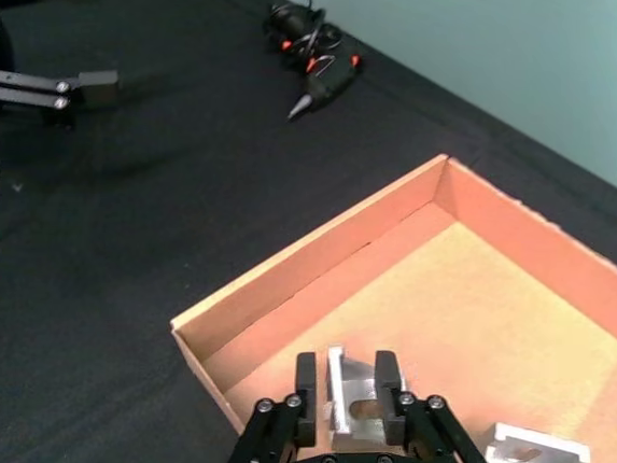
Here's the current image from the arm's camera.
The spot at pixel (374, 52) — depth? 446 millimeters
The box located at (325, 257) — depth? 248 millimeters
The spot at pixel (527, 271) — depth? 269 millimeters
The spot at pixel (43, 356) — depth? 220 millimeters
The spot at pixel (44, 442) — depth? 195 millimeters
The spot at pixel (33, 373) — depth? 214 millimeters
